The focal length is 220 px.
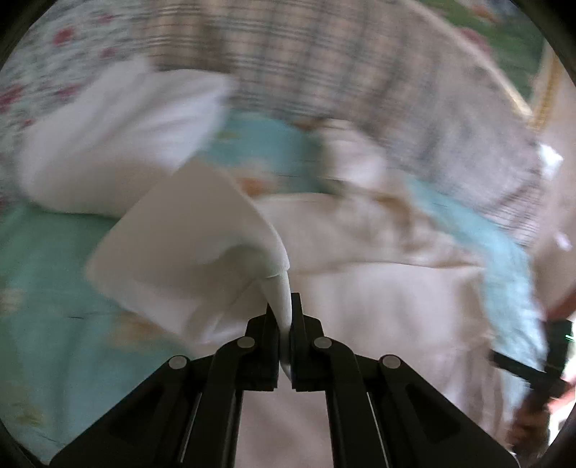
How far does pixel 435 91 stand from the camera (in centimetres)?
30.8

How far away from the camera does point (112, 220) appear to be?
224 mm

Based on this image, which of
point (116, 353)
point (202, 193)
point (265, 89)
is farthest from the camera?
point (265, 89)

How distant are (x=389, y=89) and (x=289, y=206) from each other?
32.8cm

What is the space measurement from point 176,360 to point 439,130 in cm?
57.4

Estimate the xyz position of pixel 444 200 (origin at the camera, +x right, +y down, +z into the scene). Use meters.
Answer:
(0.409, -0.105, 0.455)

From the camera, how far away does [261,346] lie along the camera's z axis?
0.245 ft

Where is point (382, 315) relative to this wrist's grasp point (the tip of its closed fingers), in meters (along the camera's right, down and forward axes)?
(0.124, 0.058, 0.121)

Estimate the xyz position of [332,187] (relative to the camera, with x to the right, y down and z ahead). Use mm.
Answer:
(77, -85, 342)

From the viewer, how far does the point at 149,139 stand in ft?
0.747

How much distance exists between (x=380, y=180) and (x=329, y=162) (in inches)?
4.58

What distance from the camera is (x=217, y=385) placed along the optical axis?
0.172ft

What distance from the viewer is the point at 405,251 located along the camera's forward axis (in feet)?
1.143

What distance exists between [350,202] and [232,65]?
13.97 inches

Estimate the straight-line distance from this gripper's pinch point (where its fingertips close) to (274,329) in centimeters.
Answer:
4.7

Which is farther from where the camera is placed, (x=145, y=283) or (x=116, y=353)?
(x=116, y=353)

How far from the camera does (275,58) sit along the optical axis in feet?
1.046

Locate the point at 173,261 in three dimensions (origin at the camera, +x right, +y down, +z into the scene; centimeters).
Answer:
(-5.5, 1.0, 10.3)

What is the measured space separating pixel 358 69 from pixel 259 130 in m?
0.234

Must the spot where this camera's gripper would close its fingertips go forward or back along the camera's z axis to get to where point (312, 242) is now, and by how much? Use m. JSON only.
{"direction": "forward", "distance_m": 0.150}

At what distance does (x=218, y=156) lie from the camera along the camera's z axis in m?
0.334

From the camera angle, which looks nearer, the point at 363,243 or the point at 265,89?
the point at 363,243

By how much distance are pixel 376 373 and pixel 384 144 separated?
1.599ft

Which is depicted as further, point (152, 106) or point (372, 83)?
point (372, 83)

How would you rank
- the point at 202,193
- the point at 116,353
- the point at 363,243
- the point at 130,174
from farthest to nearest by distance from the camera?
the point at 363,243 > the point at 130,174 > the point at 116,353 > the point at 202,193

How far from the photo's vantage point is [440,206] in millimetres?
446

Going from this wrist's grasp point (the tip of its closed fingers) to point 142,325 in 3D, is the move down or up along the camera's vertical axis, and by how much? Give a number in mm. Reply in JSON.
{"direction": "down", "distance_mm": 45}
